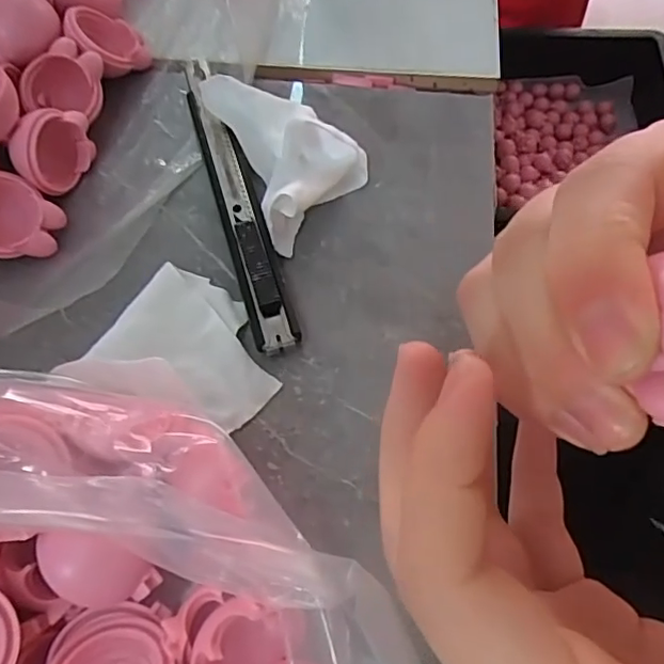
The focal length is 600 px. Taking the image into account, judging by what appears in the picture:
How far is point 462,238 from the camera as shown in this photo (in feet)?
0.712

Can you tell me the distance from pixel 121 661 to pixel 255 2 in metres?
0.253

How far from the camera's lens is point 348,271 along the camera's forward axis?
213mm

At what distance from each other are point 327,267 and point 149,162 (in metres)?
0.083

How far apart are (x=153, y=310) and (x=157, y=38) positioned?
13.6cm

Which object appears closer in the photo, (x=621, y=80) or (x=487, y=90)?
(x=487, y=90)

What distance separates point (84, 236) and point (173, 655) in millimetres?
146

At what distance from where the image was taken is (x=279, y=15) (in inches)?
10.40

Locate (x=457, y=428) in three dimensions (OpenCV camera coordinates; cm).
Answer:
(2.2, 1.7, 10.5)

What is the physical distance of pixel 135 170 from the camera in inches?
9.11

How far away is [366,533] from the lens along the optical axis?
176 millimetres

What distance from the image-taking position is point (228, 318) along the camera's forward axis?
0.653ft

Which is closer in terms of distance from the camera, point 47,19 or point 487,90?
point 47,19

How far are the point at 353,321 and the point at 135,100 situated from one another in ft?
0.444

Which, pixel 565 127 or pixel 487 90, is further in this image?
pixel 565 127

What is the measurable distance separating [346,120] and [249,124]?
0.136ft

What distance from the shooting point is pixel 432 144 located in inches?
9.37

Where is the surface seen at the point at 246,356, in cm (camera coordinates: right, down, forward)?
(-2.8, 0.8, 19.6)

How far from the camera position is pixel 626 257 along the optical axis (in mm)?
99

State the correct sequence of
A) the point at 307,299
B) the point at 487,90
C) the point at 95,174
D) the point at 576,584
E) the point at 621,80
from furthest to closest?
the point at 621,80 > the point at 487,90 > the point at 95,174 > the point at 307,299 > the point at 576,584

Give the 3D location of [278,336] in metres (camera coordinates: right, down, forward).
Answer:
(-0.018, 0.002, 0.194)

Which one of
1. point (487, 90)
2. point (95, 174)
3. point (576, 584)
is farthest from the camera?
point (487, 90)

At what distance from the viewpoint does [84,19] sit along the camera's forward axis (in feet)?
0.792
